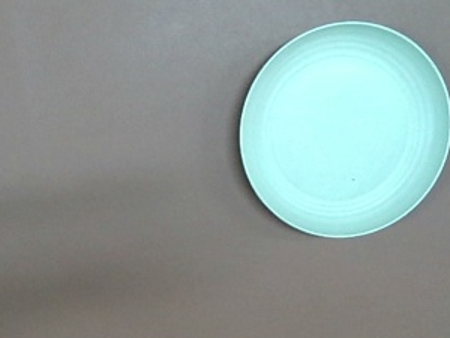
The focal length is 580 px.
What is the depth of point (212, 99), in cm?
61.6
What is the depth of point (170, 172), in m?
0.634
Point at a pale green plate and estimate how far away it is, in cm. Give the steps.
Position in the image: (347, 111)
Edge pixels: (346, 23), (346, 236)
Apparent span = 236 − 23 = 213 px
Actual span ≈ 22.5 cm
Distance = focal length × actual span ÷ apparent span = 580 × 22.5 ÷ 213 = 61.3 cm
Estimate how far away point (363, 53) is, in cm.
60.4
